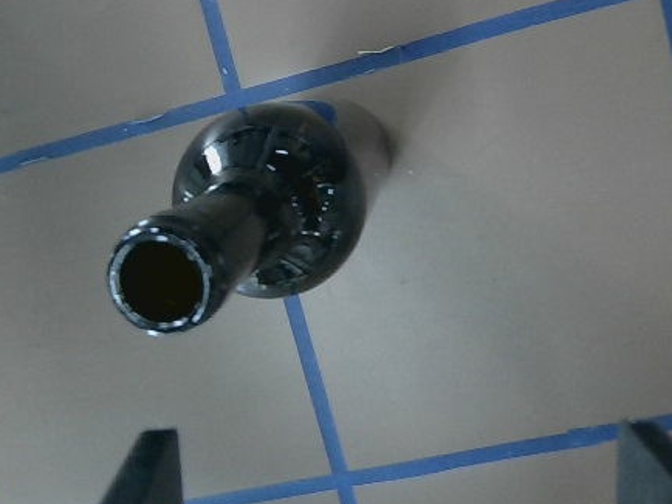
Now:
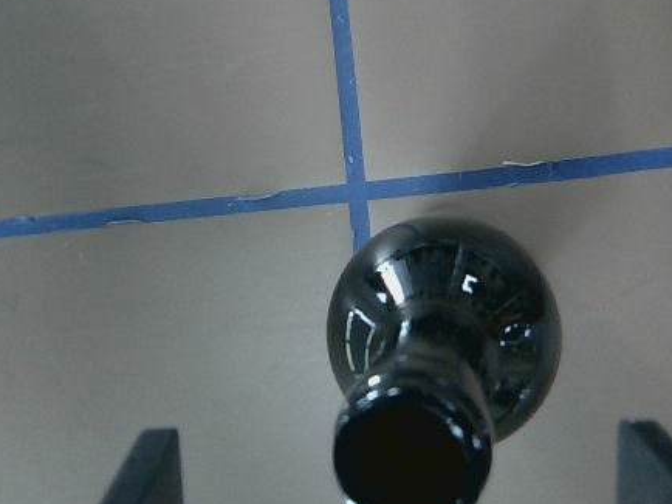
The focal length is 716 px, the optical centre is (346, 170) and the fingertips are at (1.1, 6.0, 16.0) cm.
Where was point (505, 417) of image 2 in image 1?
[327, 254]
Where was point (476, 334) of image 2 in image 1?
[276, 194]
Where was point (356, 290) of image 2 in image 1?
[188, 176]
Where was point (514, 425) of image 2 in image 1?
[335, 261]
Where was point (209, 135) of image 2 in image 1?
[94, 70]
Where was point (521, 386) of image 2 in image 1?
[332, 230]
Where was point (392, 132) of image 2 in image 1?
[257, 40]
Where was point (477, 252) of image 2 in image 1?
[289, 132]
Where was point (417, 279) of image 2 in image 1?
[234, 156]
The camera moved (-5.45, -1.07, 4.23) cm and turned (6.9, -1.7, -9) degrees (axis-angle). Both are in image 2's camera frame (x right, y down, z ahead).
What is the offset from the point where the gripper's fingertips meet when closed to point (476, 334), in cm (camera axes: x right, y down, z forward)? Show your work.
In image 1: (276, 194)
Lens distortion: small
Corrected for the turn = (276, 194) rotated by (-6.9, 1.7, 9) degrees = (287, 271)
Disparity in x = 287 − 476 = -189 px
Pixels from centre = 287 − 346 = -59 px
Depth = (focal length × move right − pixels from centre × move ahead) / disparity = (716 × (-5.45) − (-59) × 4.23) / (-189) = (-3902.2 − (-249.57)) / (-189) = -3652.63 / (-189) = 19.3 cm
Right of the camera = (x − centre x) × depth / focal length = (476 − 346) × 19.3 / 716 = 3.5 cm
Down from the camera = (y − centre y) × depth / focal length = (334 − 170) × 19.3 / 716 = 4.4 cm
Offset = (right, down, depth) − fingertips = (3.5, 4.4, 19.3) − (1.1, 6.0, 16.0) = (2.4, -1.6, 3.3) cm
Between the fingers? no
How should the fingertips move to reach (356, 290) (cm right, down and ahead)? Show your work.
In image 1: (188, 176)
Lens distortion: small
Corrected for the turn = (188, 176) rotated by (-6.9, 1.7, 9) degrees = (203, 239)
Disparity in x = 203 − 356 = -153 px
Pixels from centre = 203 − 346 = -143 px
Depth = (focal length × move right − pixels from centre × move ahead) / disparity = (716 × (-5.45) − (-143) × 4.23) / (-153) = (-3902.2 − (-604.89)) / (-153) = -3297.31 / (-153) = 21.6 cm
Right of the camera = (x − centre x) × depth / focal length = (356 − 346) × 21.6 / 716 = 0.3 cm
Down from the camera = (y − centre y) × depth / focal length = (290 − 170) × 21.6 / 716 = 3.6 cm
Offset = (right, down, depth) − fingertips = (0.3, 3.6, 21.6) − (1.1, 6.0, 16.0) = (-0.8, -2.4, 5.6) cm
Between the fingers? no
